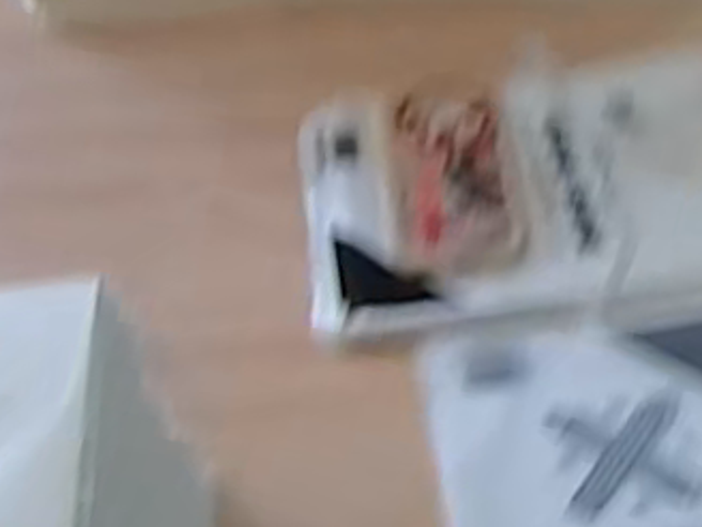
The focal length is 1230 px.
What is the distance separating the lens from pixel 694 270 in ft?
2.439

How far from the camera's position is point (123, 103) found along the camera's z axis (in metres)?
0.910

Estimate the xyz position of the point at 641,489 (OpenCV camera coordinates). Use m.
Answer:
(0.159, 0.124, 0.663)

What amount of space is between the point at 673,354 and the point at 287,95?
16.68 inches

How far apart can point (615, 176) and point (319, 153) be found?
20.3 cm

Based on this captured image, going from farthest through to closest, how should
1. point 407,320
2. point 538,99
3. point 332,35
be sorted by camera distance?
1. point 332,35
2. point 538,99
3. point 407,320

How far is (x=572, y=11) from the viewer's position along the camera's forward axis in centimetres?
98.7

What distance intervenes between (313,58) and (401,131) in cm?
20.1

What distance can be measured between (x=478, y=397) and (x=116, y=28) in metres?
0.396

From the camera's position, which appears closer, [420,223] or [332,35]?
[420,223]

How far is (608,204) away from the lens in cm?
79.2

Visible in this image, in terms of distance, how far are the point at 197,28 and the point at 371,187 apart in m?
0.211

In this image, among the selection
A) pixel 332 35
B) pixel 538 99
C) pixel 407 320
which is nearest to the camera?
pixel 407 320

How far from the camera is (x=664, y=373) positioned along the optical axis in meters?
0.715

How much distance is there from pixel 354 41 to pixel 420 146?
0.774ft

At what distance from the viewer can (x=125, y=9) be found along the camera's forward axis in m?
0.909

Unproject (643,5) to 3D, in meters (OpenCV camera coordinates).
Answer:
(0.230, -0.202, 0.979)

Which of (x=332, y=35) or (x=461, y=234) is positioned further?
(x=332, y=35)

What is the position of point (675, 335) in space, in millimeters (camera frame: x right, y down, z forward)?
(194, 43, 729)

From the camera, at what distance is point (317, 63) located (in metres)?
1.031

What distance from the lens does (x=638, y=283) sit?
0.749m

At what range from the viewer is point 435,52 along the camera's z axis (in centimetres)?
109.7
